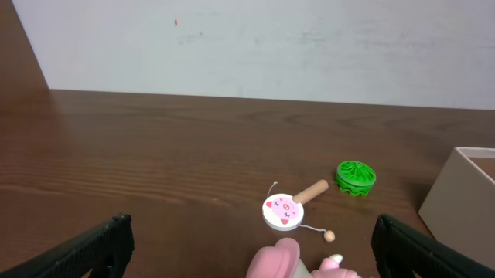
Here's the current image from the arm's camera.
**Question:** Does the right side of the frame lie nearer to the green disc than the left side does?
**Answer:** Yes

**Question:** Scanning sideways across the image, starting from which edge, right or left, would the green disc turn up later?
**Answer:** Left

